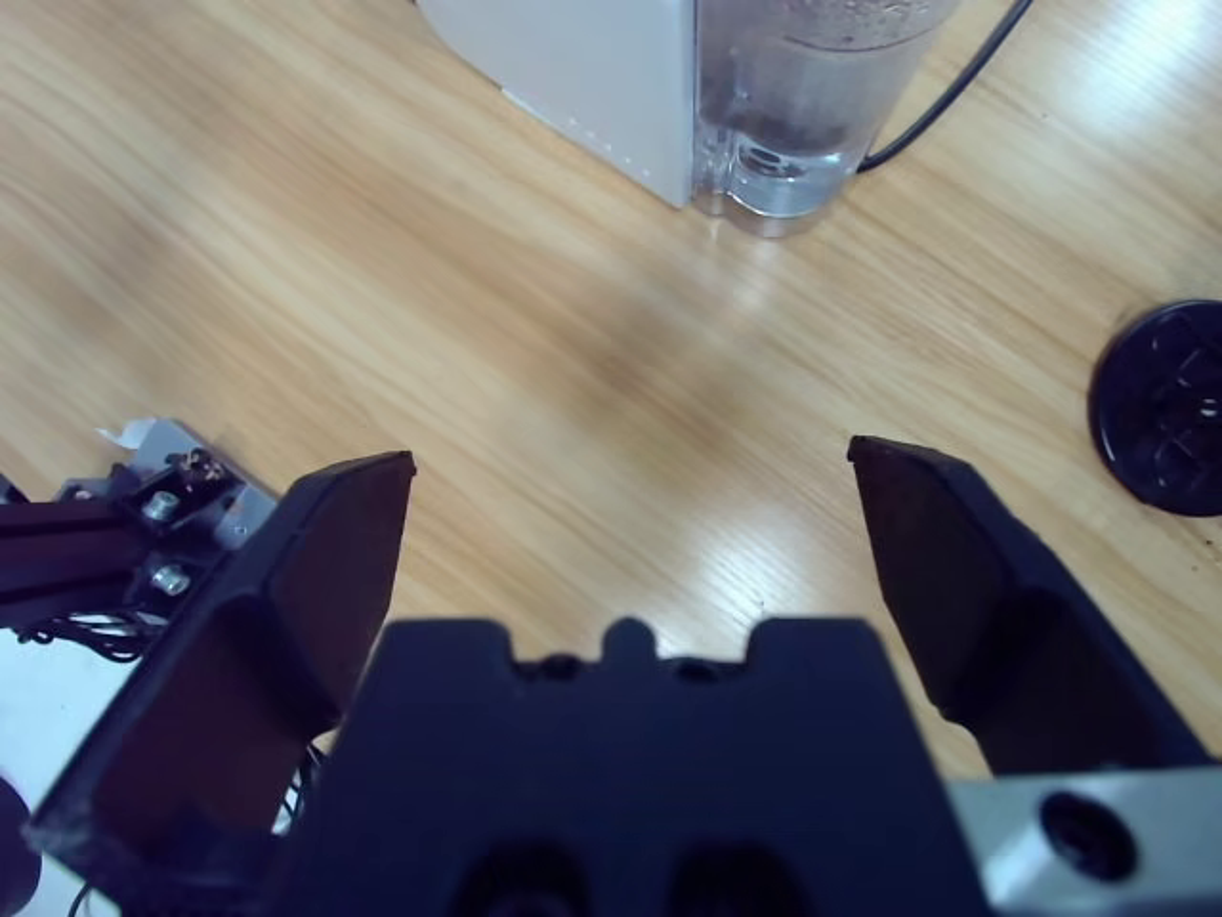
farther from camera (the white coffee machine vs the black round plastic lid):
The black round plastic lid.
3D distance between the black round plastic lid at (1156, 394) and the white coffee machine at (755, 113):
25.0 centimeters.
